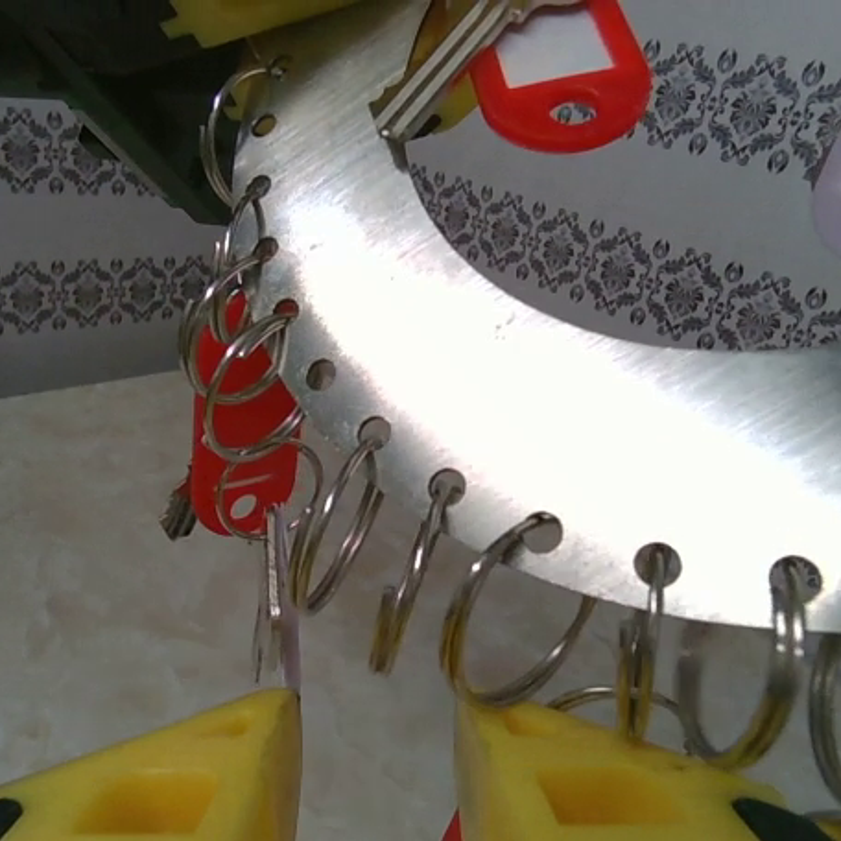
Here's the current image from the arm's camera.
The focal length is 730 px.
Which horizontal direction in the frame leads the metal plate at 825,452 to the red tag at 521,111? Left.
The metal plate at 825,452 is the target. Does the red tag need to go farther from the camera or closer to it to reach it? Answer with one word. Closer.
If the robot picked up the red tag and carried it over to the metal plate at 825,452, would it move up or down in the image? Down.
